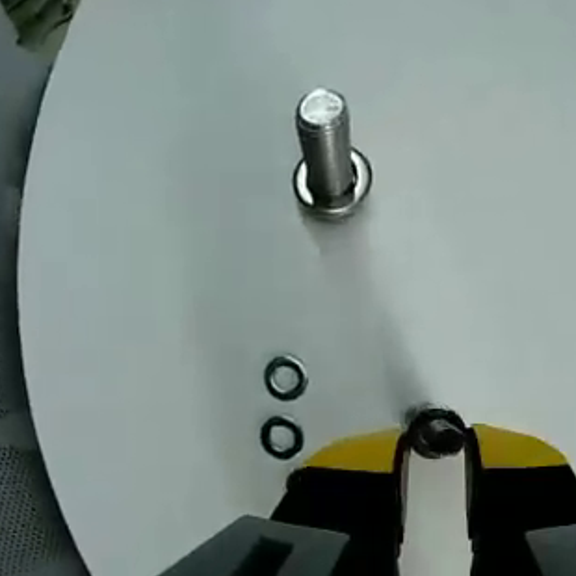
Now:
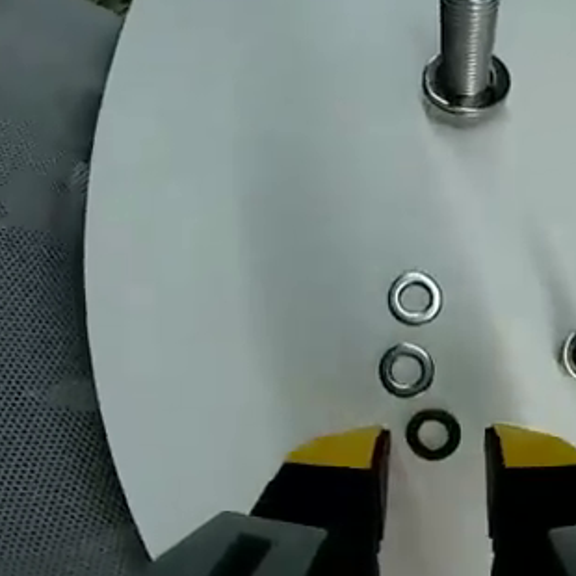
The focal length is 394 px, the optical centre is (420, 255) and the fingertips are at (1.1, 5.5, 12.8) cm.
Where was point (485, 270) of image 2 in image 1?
[345, 353]
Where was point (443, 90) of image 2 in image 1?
[309, 190]
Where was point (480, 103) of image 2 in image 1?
[342, 202]
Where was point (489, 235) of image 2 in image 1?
[348, 322]
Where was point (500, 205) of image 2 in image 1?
[359, 295]
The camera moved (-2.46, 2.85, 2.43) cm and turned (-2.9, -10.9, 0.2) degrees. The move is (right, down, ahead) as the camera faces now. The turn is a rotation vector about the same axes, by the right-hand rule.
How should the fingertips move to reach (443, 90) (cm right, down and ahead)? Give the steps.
Same point in image 1: (309, 190)
Lens distortion: too large to triangulate
Depth by eye ≈ 14.8 cm
Right of the camera ≈ 0.9 cm
Down from the camera ≈ -6.6 cm
From the fingertips = (right, down, depth) - fingertips = (0.9, -6.6, 14.8) - (1.1, 5.5, 12.8) = (-0.2, -12.1, 2.0) cm
Between the fingers? no
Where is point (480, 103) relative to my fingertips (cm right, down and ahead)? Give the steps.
Same point in image 1: (342, 202)
Lens distortion: too large to triangulate
Depth by eye ≈ 14.6 cm
Right of the camera ≈ 2.4 cm
Down from the camera ≈ -6.0 cm
From the fingertips = (right, down, depth) - fingertips = (2.4, -6.0, 14.6) - (1.1, 5.5, 12.8) = (1.3, -11.5, 1.8) cm
Between the fingers? no
